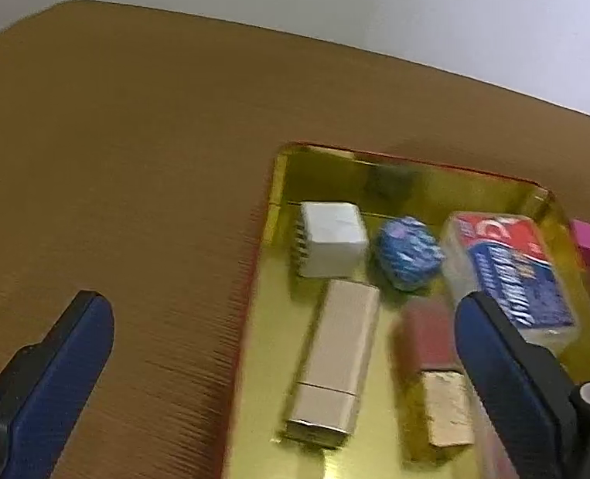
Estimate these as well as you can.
Prompt: Please report the distance between the lens and the surface at (513, 21). Use a full sentence.
Response: Relative to the camera, the surface at (513, 21) sits at a depth of 43.3 centimetres.

Prompt: Please report the distance between the lens and the surface at (172, 148). Use a full sentence.
Response: Relative to the camera, the surface at (172, 148) sits at a depth of 32.7 centimetres.

Prompt: Please report the distance between the lens and the surface at (475, 439). Use a full sentence.
Response: Relative to the camera, the surface at (475, 439) sits at a depth of 20.6 centimetres.

